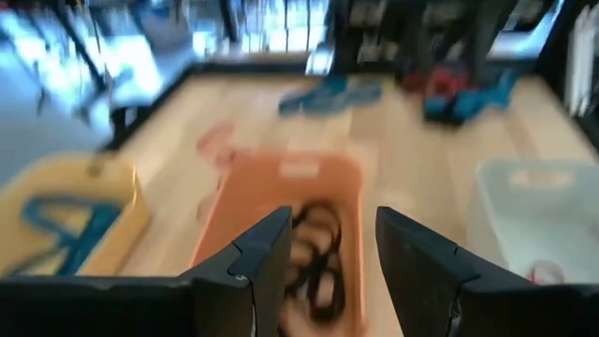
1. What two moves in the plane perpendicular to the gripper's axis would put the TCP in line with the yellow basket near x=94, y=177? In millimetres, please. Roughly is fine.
275 millimetres left; 82 millimetres down.
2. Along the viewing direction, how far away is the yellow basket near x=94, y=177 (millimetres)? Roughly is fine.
383 millimetres.
